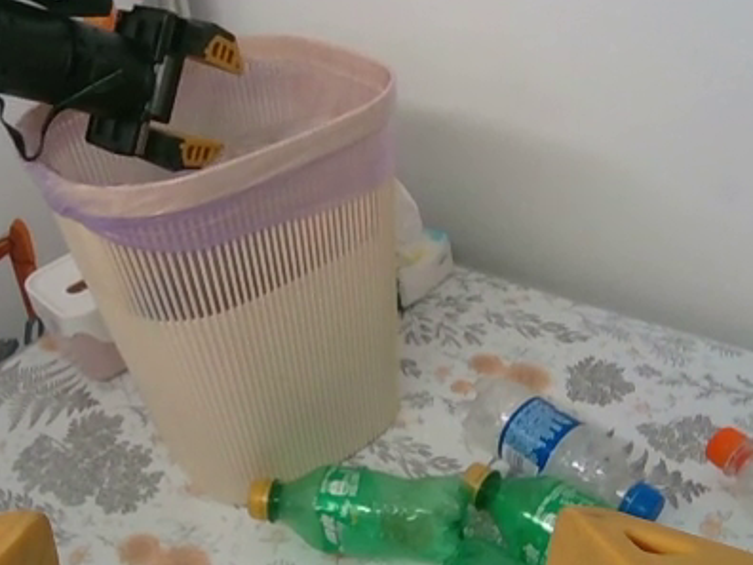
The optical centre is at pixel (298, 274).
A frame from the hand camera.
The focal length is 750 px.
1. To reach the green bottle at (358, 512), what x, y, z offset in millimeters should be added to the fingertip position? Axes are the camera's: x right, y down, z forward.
(41, 130, 422)
